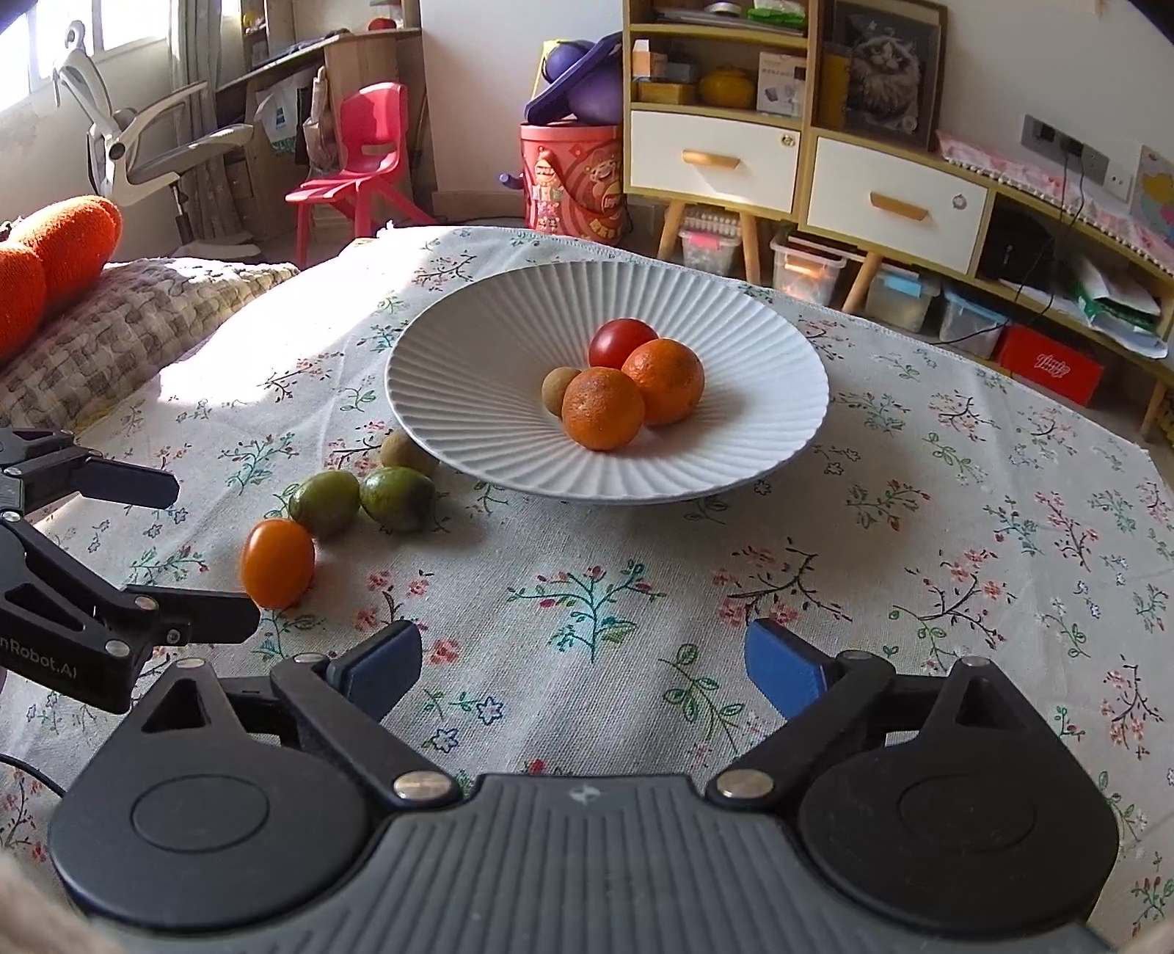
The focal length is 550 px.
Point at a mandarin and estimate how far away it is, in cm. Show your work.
Pixel: (666, 372)
Endpoints: (650, 341), (684, 417)
Size in the image = sqrt((684 - 650)^2 + (417 - 341)^2) = 83 px
Real size: about 3.9 cm
Distance = focal length * real size / size in the image = 550 * 3.9 / 83 = 25.8 cm
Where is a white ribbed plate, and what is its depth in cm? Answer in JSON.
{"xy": [467, 369], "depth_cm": 26.9}
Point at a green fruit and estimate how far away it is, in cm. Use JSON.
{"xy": [323, 505], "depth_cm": 21.2}
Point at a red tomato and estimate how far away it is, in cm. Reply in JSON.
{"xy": [621, 336], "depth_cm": 27.1}
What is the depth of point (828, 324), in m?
0.362
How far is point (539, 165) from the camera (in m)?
1.106
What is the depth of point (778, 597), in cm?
19.8
